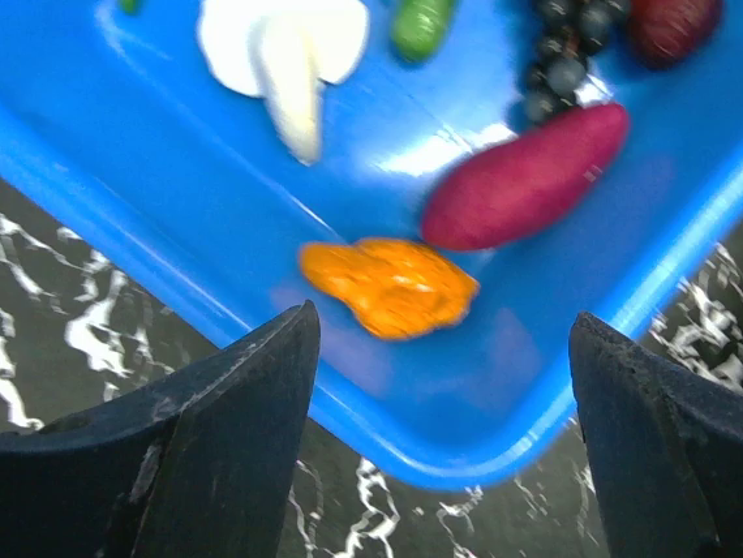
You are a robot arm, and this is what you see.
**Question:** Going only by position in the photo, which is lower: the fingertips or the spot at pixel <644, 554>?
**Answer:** the spot at pixel <644, 554>

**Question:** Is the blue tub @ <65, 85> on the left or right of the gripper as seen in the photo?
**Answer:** left

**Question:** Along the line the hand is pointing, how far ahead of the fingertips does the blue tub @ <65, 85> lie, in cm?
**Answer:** 11.1

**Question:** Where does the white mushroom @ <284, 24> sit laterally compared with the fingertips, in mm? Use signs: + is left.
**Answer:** 78

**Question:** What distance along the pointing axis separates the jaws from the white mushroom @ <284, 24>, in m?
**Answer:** 0.174

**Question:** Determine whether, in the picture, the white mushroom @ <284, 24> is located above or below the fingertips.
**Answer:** above

